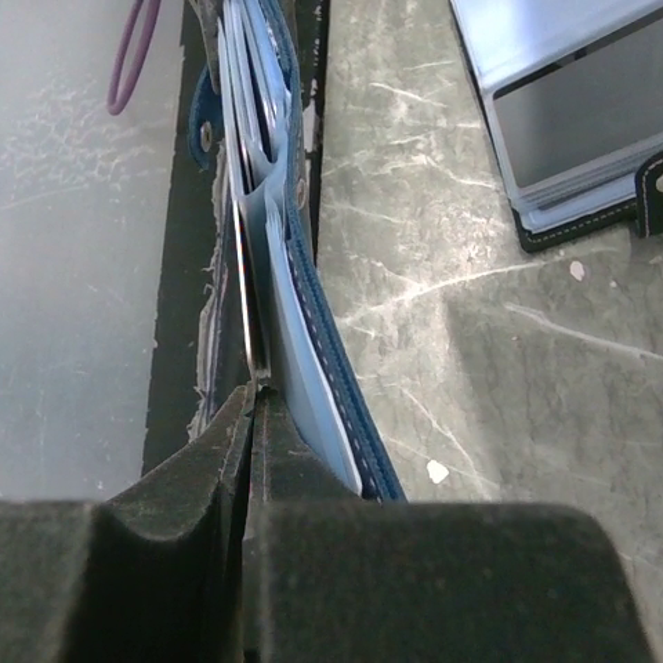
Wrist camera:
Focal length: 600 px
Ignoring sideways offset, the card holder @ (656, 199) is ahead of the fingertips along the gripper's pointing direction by 9.0 centimeters.
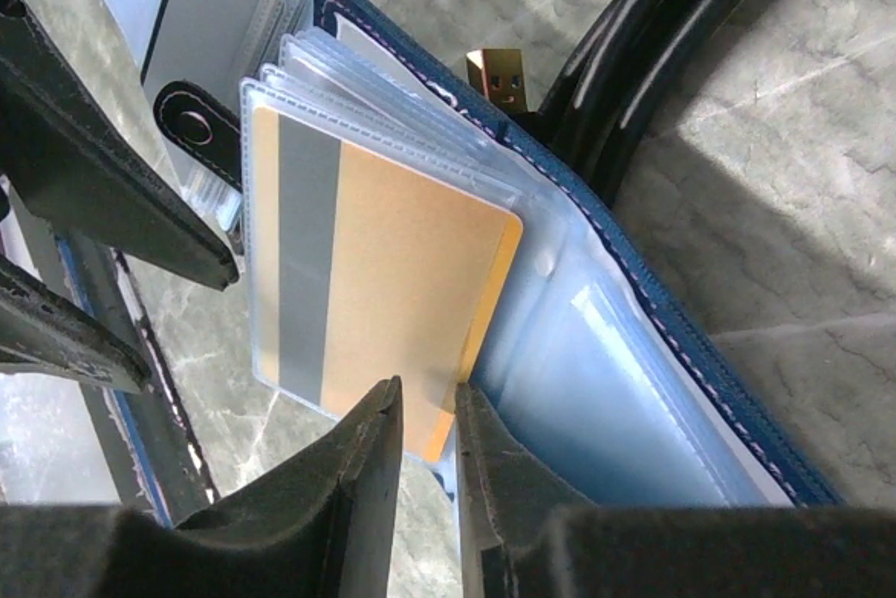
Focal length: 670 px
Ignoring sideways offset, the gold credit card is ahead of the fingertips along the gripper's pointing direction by 1.1 centimeters.
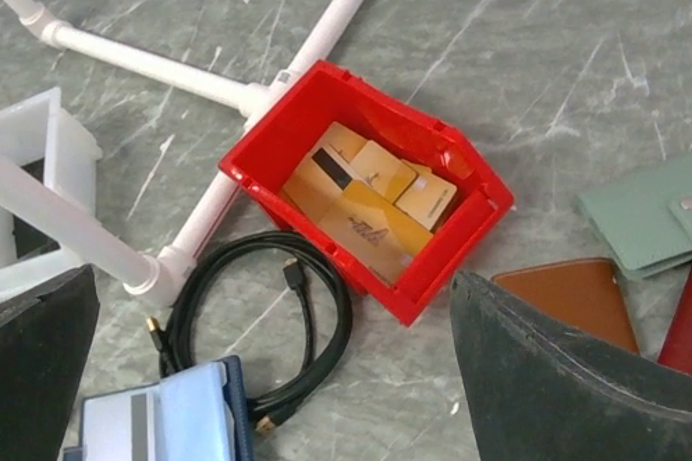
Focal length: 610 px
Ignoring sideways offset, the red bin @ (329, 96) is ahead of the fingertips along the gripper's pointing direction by 30.6 centimeters.
